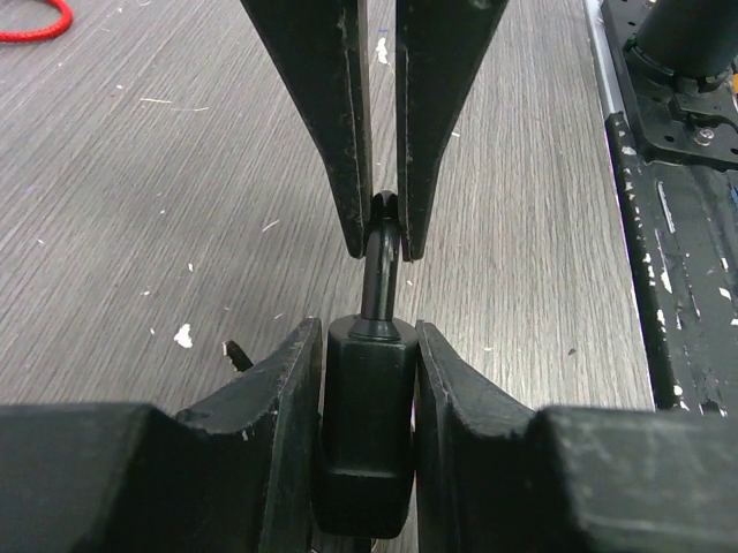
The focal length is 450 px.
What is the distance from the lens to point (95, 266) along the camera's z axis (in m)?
0.191

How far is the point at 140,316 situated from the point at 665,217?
0.871 ft

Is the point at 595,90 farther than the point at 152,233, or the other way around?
the point at 595,90

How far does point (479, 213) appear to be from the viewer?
23.0 cm

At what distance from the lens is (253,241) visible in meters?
0.206

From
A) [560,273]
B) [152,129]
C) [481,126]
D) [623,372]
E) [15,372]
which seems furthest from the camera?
[481,126]

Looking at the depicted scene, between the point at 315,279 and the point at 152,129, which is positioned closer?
the point at 315,279

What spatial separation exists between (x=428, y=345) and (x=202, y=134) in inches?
7.47

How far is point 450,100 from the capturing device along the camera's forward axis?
8.8cm

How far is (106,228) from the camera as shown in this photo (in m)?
0.202

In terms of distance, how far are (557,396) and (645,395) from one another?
3.8 centimetres

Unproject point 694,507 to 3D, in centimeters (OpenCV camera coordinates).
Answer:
(2.2, 1.6, 3.0)

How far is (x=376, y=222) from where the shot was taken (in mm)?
124

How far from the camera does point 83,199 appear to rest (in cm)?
21.0

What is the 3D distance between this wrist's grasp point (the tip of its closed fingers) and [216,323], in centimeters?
6.8

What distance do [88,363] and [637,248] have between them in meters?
0.255

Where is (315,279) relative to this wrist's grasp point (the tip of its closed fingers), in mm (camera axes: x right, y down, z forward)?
(-22, -17, 49)

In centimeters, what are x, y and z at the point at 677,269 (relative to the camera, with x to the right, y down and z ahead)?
(15.4, -0.5, 22.3)

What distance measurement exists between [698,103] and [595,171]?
0.100m

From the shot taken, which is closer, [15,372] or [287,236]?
[15,372]

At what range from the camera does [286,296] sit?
0.631ft

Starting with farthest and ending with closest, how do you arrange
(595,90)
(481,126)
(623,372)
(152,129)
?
(595,90)
(481,126)
(152,129)
(623,372)

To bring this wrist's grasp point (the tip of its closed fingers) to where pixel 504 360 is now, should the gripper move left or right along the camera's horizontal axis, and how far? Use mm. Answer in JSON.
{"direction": "right", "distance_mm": 58}

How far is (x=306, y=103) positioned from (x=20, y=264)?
0.551ft

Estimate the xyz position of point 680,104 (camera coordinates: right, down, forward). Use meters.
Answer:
(0.197, -0.111, 0.283)

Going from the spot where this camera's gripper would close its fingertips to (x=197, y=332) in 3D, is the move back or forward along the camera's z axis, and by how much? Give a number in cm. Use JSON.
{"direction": "forward", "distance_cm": 3.0}

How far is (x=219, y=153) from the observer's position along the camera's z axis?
23.5 cm
